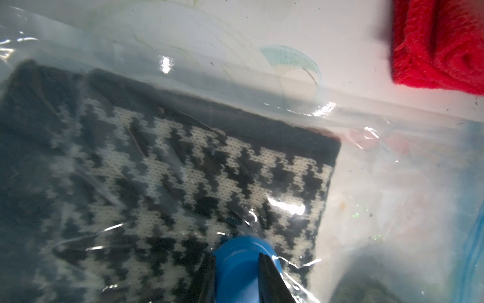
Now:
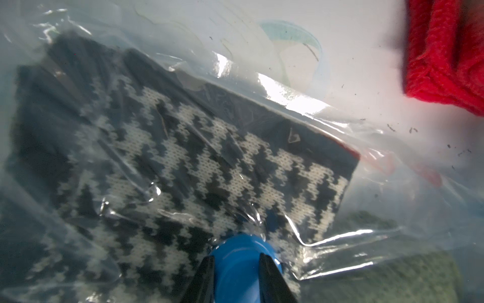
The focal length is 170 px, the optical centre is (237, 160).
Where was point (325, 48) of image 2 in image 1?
[323, 72]
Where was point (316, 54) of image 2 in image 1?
[315, 79]
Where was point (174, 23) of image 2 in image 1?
[174, 49]
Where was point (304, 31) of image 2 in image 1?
[303, 55]
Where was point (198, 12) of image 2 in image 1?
[198, 37]
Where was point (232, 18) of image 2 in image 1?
[232, 43]
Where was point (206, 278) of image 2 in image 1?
on the gripper
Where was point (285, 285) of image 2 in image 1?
on the gripper
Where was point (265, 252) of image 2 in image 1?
on the gripper
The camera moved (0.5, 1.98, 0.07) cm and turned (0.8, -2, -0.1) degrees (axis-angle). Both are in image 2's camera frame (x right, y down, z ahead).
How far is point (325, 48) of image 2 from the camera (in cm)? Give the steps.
Same point in image 1: (323, 72)
Lens distortion: small, but non-square pixels can throw off triangulation
Depth ≈ 14.2 cm
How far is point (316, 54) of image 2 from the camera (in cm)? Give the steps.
Same point in image 1: (315, 79)
Lens distortion: small, but non-square pixels can throw off triangulation
Depth ≈ 14.0 cm
